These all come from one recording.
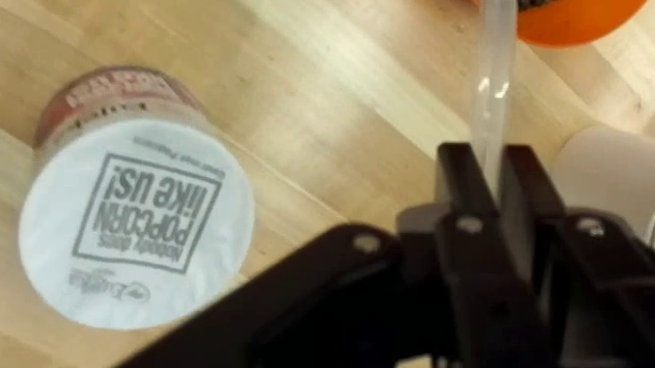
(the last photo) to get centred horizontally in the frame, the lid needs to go right.
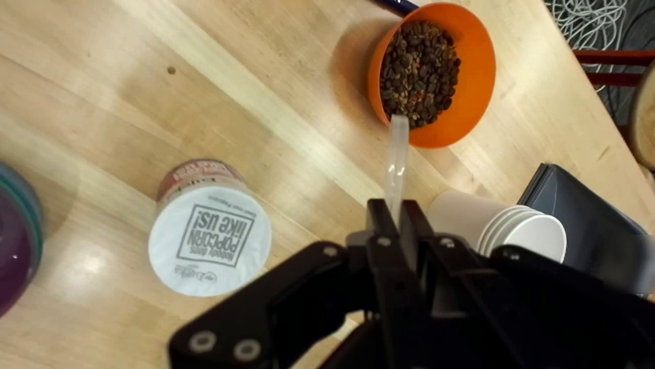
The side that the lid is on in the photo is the left.
